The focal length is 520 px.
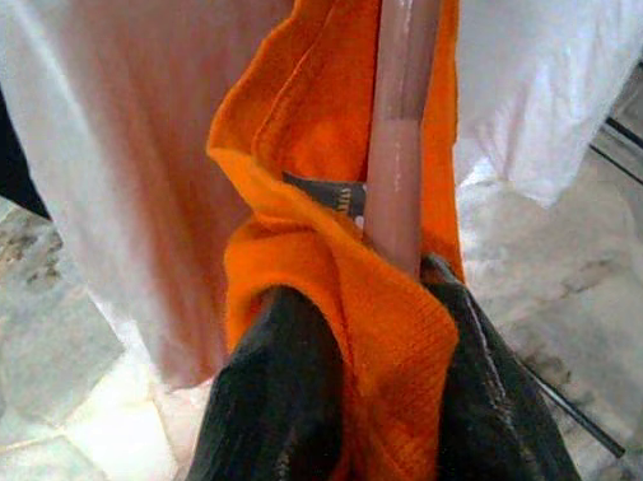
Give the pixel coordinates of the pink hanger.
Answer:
(402, 108)

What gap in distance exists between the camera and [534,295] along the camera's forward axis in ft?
3.070

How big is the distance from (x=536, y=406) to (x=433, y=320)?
0.015 meters

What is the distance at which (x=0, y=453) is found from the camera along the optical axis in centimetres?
65.5

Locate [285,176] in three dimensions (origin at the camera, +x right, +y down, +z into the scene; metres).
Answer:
(-0.007, -0.012, 0.094)

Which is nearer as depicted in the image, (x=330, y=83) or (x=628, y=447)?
(x=330, y=83)

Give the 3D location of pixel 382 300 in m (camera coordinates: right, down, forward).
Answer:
(0.007, 0.007, 0.063)

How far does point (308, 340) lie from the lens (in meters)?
0.063

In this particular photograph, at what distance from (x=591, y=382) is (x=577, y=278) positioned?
0.214 meters

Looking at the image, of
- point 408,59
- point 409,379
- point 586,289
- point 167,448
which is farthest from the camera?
point 586,289

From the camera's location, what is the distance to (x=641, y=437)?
2.664ft

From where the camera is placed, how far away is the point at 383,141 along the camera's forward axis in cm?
8.0

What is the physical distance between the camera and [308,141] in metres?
0.096

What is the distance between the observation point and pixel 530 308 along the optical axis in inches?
36.17

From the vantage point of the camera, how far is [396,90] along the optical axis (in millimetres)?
80

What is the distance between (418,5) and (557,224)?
1.082 metres

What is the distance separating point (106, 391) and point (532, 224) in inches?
32.85

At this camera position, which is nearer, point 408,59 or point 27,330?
point 408,59
